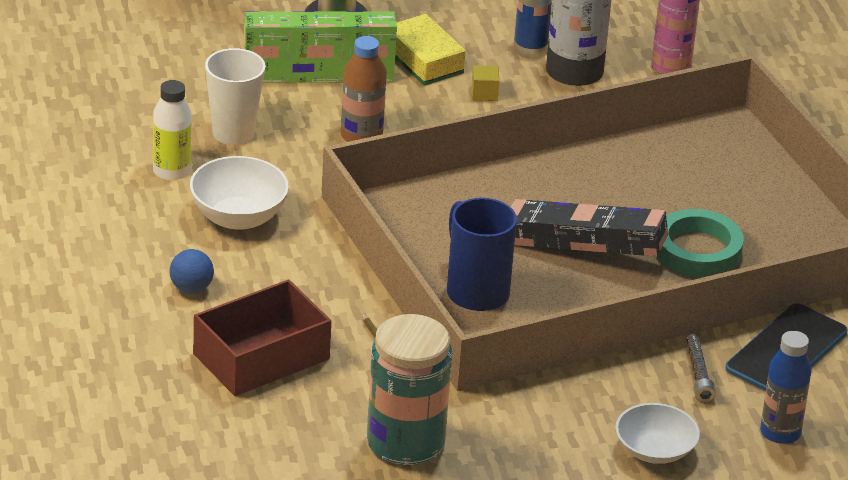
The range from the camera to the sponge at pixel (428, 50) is 14 feet.
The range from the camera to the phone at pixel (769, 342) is 13 feet.
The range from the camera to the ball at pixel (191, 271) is 13 feet.
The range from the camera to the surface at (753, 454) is 12 feet.
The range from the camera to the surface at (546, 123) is 14 feet.
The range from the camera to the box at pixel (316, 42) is 14 feet.
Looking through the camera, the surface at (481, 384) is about 13 feet away.
